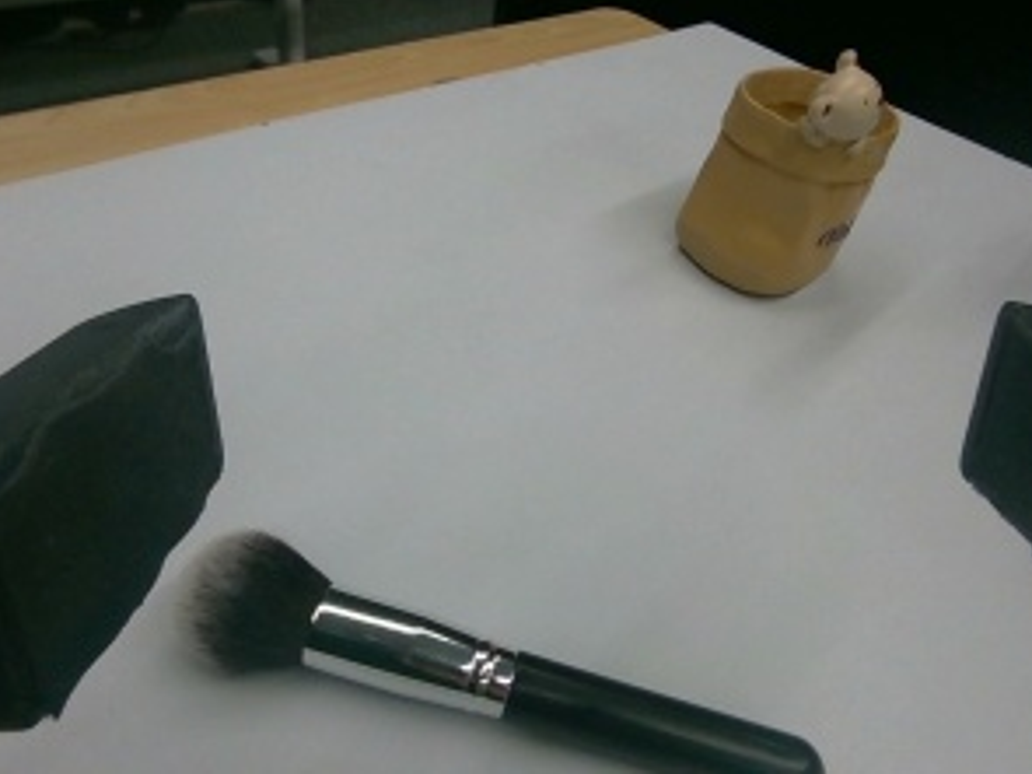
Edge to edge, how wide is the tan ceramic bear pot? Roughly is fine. 6 centimeters.
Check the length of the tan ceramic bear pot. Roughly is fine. 10 centimeters.
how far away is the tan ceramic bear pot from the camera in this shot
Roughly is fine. 30 centimeters.
